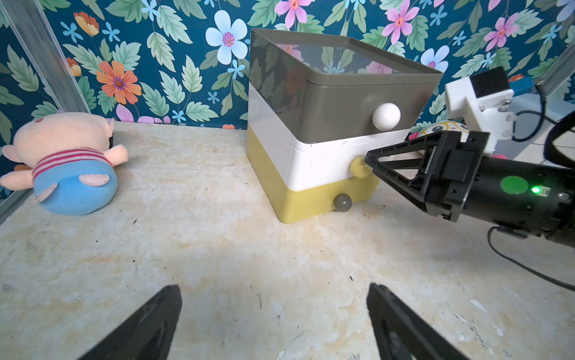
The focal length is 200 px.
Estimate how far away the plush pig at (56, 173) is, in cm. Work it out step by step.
Actual size ≈ 14.4 cm
Opposite edges: (43, 207), (81, 113)
Apparent size = sqrt((81 - 43)^2 + (207 - 113)^2) = 101 px
Depth = focal length * actual size / apparent size = 200 * 14.4 / 101 = 28.5 cm
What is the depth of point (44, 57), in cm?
39.4
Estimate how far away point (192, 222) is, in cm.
30.8
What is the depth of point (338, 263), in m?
0.29
